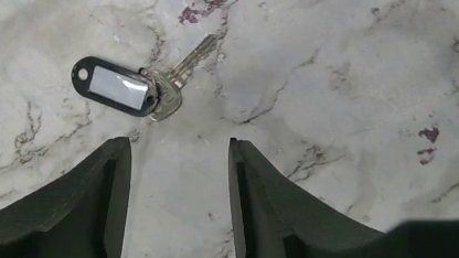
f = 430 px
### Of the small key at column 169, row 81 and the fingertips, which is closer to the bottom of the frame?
the fingertips

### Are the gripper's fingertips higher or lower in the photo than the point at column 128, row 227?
higher

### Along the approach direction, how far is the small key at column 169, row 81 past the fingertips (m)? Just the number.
0.068

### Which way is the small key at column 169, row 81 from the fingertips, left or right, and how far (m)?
left by 0.009

